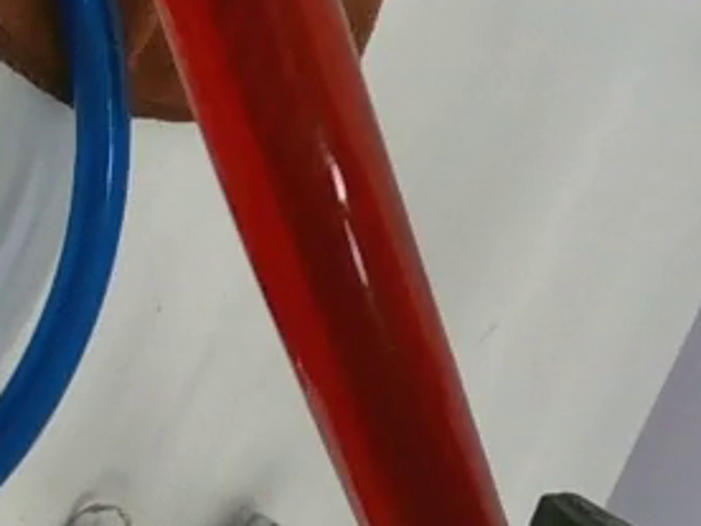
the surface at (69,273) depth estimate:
23.2 cm
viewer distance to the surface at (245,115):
9.1 cm
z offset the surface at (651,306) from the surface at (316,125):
64.6 cm
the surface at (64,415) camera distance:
27.4 cm
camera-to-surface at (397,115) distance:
37.6 cm
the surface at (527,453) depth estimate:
62.3 cm
